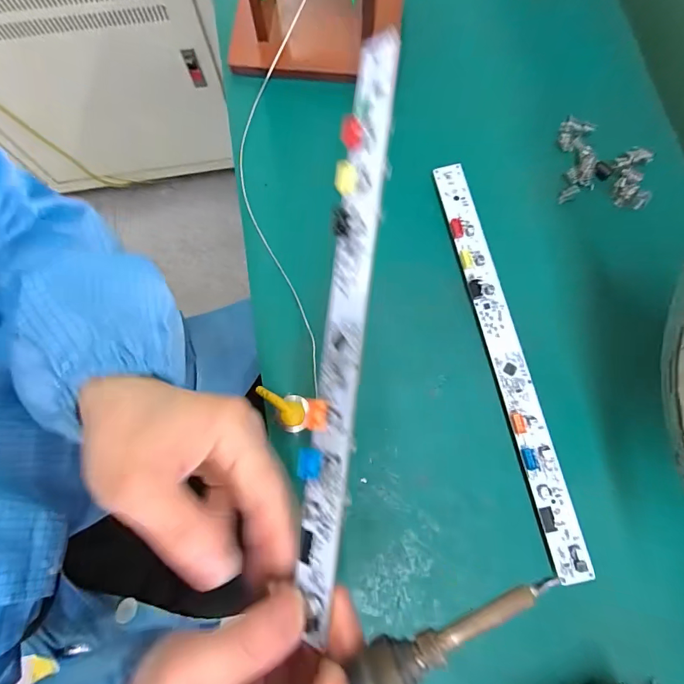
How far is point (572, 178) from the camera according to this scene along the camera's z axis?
1.009ft

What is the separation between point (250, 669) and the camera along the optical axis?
0.165 metres

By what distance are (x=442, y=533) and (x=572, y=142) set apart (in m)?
0.306

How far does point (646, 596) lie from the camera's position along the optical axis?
0.845 ft

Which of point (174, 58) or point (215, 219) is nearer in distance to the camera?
point (174, 58)

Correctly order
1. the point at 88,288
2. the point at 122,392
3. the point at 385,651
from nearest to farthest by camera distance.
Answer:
the point at 385,651 → the point at 122,392 → the point at 88,288

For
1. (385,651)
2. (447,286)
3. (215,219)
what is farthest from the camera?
(215,219)

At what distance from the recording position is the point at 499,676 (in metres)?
0.244

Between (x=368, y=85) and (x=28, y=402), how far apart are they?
242 millimetres

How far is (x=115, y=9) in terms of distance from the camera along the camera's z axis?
661 mm

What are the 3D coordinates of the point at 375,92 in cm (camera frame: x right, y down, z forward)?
(1.7, -12.8, 20.6)

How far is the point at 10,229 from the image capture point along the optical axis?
26.9 cm

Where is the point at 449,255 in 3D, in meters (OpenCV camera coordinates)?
(0.078, -0.063, 0.291)

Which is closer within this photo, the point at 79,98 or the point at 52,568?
the point at 52,568

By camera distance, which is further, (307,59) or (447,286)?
(307,59)

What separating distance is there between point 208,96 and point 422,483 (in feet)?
2.940

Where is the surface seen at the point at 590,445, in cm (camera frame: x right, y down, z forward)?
(17.7, 7.4, 28.6)

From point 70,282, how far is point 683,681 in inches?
16.92

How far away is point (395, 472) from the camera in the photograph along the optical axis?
26.9cm

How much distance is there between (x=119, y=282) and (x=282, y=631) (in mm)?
211

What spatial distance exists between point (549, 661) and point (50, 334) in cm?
34.2

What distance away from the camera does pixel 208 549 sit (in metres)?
0.177

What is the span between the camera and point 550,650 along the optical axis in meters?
0.248
